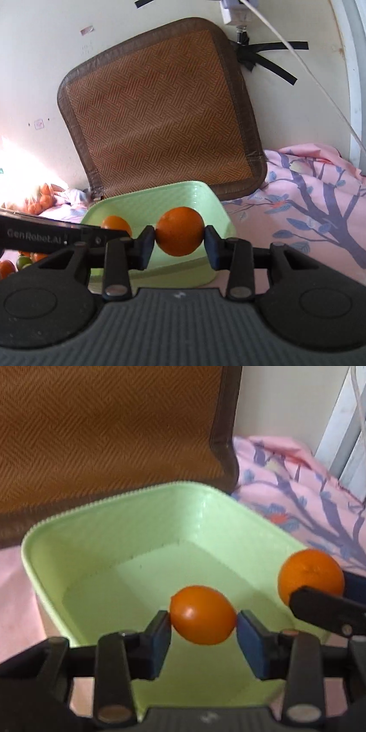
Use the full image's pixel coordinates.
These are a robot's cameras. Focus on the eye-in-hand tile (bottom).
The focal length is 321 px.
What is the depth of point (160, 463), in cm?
36.1
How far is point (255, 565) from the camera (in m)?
0.256
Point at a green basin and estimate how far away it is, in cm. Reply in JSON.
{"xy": [53, 549], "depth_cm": 19.3}
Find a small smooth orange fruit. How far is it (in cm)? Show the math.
Position in the image: (202, 614)
Opposite edges: (169, 613), (236, 617)
Apparent size = sqrt((236 - 169)^2 + (617 - 613)^2) = 67 px
True size ≈ 2.9 cm
Depth = focal length * true size / apparent size = 321 * 2.9 / 67 = 13.9 cm
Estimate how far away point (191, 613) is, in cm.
13.5
